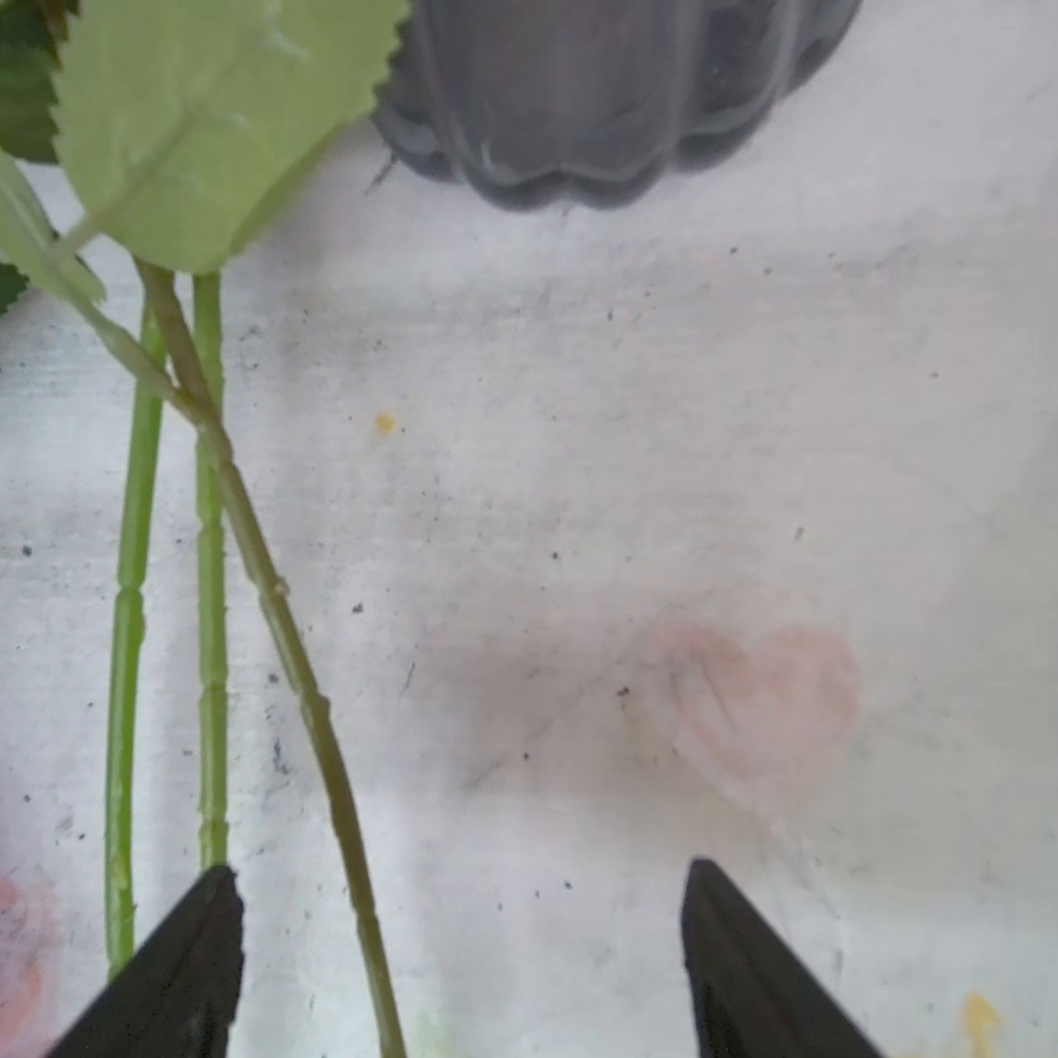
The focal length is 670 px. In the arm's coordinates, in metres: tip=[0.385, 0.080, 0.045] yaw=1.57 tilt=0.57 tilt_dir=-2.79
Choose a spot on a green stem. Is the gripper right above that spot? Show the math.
Green stem: pixel (113, 828)
Spot straight below the gripper: (504, 796)
Error right in the picture ~ -0.086 m
Error up in the picture ~ -0.012 m
Picture right, in the arm's axes = (cos(yaw), sin(yaw)) = (cos(1.57), sin(1.57)) = (0.001, 1.000)
Picture up, in the arm's axes = (-sin(yaw), cos(yaw)) = (-1.000, 0.001)
Move = error right * picture right + error up * picture up = -0.086 * (0.001, 1.000) + (-0.012) * (-1.000, 0.001) = (0.012, -0.086) m
New position = tip + move = (0.385, 0.080) + (0.012, -0.086) = (0.397, -0.006) m
Distance to move = sqrt(0.012**2 + (-0.086)**2) = 0.087 m
Lined up (within 0.02 m)? 0.087 >= 0.02, so no
